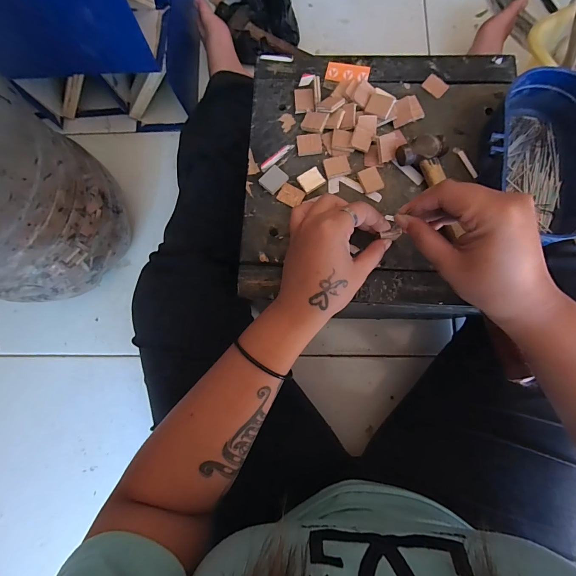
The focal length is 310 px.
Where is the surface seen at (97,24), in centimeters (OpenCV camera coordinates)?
(-23.7, -32.8, 38.6)

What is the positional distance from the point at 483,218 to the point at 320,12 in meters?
0.649

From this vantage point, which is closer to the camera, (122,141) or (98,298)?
(98,298)

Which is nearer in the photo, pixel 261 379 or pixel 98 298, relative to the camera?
pixel 261 379

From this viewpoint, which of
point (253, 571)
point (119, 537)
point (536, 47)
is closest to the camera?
point (253, 571)

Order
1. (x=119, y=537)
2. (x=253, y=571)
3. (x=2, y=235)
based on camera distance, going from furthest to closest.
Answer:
(x=2, y=235)
(x=119, y=537)
(x=253, y=571)

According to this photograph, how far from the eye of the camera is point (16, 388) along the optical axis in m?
0.502

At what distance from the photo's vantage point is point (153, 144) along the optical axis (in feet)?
1.848

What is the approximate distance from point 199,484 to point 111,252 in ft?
1.179

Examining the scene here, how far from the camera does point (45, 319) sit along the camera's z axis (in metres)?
0.521

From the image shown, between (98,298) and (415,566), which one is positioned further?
(98,298)

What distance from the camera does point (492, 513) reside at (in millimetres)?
301

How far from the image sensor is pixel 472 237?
7.99 inches

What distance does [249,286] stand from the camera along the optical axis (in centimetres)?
30.2

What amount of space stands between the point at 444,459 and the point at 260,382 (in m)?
0.234

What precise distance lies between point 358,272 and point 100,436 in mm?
476

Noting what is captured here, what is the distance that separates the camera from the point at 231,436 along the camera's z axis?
9.62 inches

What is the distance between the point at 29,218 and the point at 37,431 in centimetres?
37.1

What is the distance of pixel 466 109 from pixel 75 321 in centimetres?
62.2

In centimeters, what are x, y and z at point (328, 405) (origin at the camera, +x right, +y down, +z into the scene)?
(6.2, 18.0, 47.5)

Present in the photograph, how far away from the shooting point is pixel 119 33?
1.295 ft

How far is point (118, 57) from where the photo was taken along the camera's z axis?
0.427 m

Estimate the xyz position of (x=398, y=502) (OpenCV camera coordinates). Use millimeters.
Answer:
(102, 198, 287)
